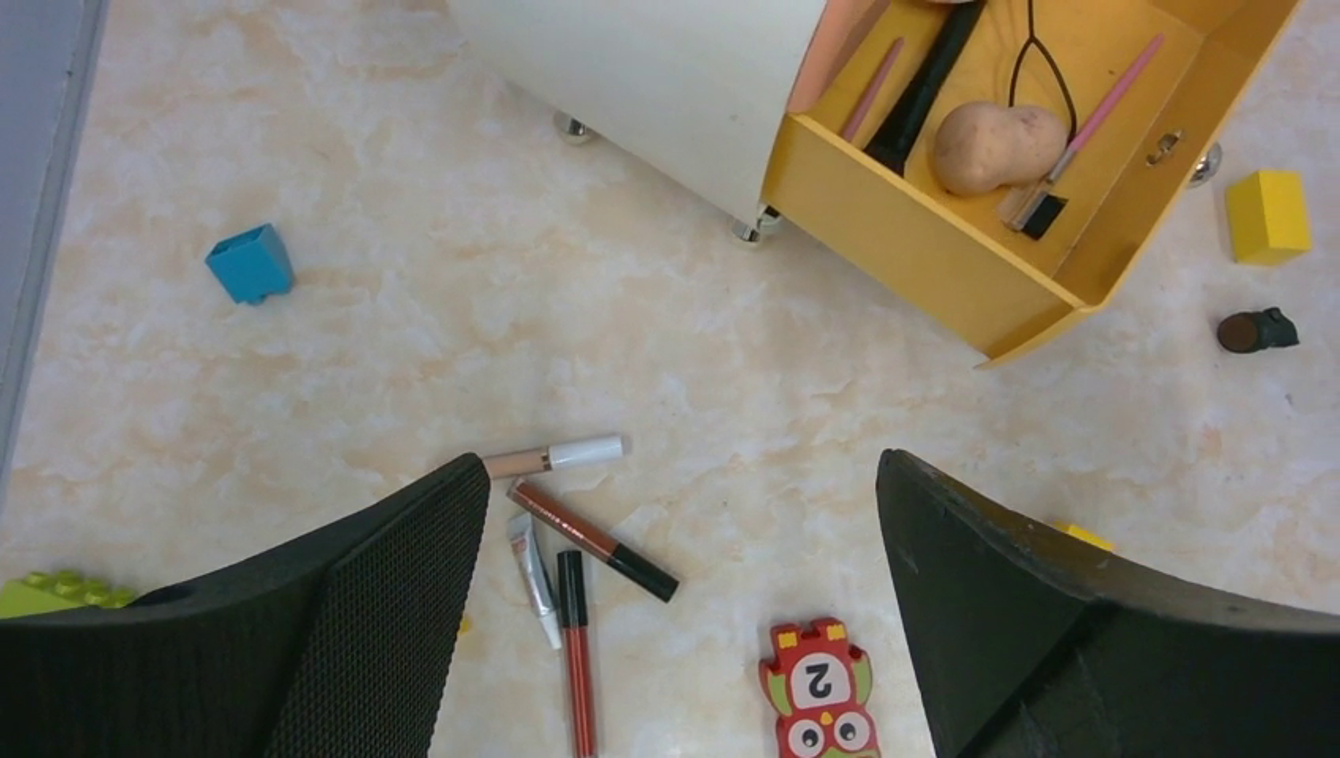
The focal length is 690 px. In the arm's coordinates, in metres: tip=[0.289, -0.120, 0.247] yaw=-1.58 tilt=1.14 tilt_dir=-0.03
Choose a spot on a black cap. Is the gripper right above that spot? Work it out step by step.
Black cap: pixel (569, 559)
Going straight down, the gripper lands at: (666, 528)
Error right in the image ~ -0.051 m
Error up in the image ~ -0.016 m
Image right, in the arm's axes = (cos(yaw), sin(yaw)) = (cos(-1.58), sin(-1.58)) = (-0.009, -1.000)
Image up, in the arm's axes = (-sin(yaw), cos(yaw)) = (1.000, -0.009)
Move = error right * image right + error up * image up = -0.051 * (-0.009, -1.000) + (-0.016) * (1.000, -0.009) = (-0.016, 0.051) m
Goal = tip + move = (0.289, -0.120) + (-0.016, 0.051) = (0.273, -0.069) m
Distance to move = sqrt((-0.016)**2 + 0.051**2) = 0.053 m
Lined up (within 0.02 m)? 0.053 >= 0.02, so no
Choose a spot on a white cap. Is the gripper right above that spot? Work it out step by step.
White cap: pixel (593, 450)
Going straight down, the gripper lands at: (666, 528)
Error right in the image ~ -0.040 m
Error up in the image ~ 0.041 m
Image right, in the arm's axes = (cos(yaw), sin(yaw)) = (cos(-1.58), sin(-1.58)) = (-0.009, -1.000)
Image up, in the arm's axes = (-sin(yaw), cos(yaw)) = (1.000, -0.009)
Move = error right * image right + error up * image up = -0.040 * (-0.009, -1.000) + 0.041 * (1.000, -0.009) = (0.041, 0.040) m
Goal = tip + move = (0.289, -0.120) + (0.041, 0.040) = (0.330, -0.080) m
Distance to move = sqrt(0.041**2 + 0.040**2) = 0.057 m
Lined up (within 0.02 m)? 0.057 >= 0.02, so no
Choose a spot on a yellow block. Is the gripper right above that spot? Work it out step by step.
Yellow block: pixel (1268, 204)
Going straight down, the gripper lands at: (666, 528)
Error right in the image ~ 0.349 m
Error up in the image ~ 0.183 m
Image right, in the arm's axes = (cos(yaw), sin(yaw)) = (cos(-1.58), sin(-1.58)) = (-0.009, -1.000)
Image up, in the arm's axes = (-sin(yaw), cos(yaw)) = (1.000, -0.009)
Move = error right * image right + error up * image up = 0.349 * (-0.009, -1.000) + 0.183 * (1.000, -0.009) = (0.180, -0.351) m
Goal = tip + move = (0.289, -0.120) + (0.180, -0.351) = (0.469, -0.471) m
Distance to move = sqrt(0.180**2 + (-0.351)**2) = 0.394 m
Lined up (within 0.02 m)? 0.394 >= 0.02, so no
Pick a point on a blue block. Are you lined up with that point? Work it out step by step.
Blue block: pixel (248, 264)
Going straight down, the gripper lands at: (666, 528)
Error right in the image ~ -0.233 m
Error up in the image ~ 0.140 m
Image right, in the arm's axes = (cos(yaw), sin(yaw)) = (cos(-1.58), sin(-1.58)) = (-0.009, -1.000)
Image up, in the arm's axes = (-sin(yaw), cos(yaw)) = (1.000, -0.009)
Move = error right * image right + error up * image up = -0.233 * (-0.009, -1.000) + 0.140 * (1.000, -0.009) = (0.142, 0.232) m
Goal = tip + move = (0.289, -0.120) + (0.142, 0.232) = (0.431, 0.112) m
Distance to move = sqrt(0.142**2 + 0.232**2) = 0.272 m
Lined up (within 0.02 m)? 0.272 >= 0.02, so no
